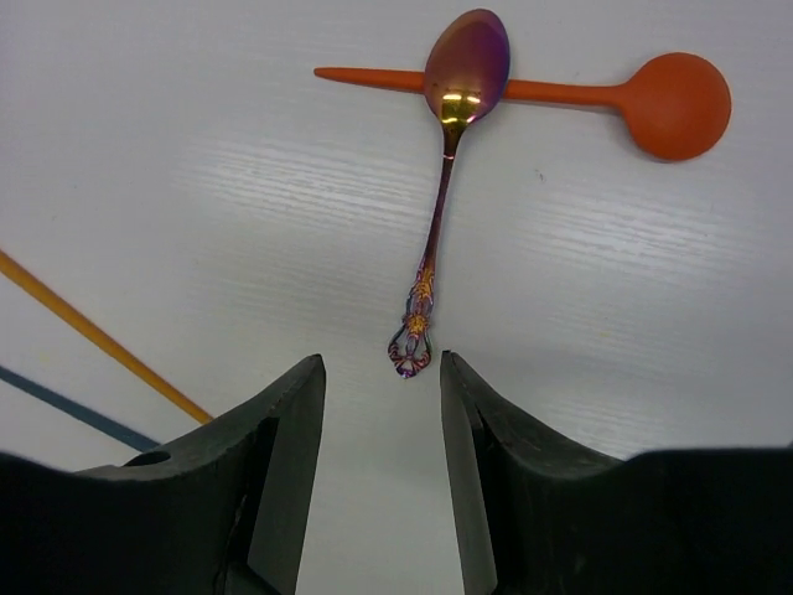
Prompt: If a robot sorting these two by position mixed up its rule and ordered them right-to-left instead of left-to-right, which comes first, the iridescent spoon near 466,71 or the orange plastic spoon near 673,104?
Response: the orange plastic spoon

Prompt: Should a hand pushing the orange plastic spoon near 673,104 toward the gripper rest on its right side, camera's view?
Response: yes

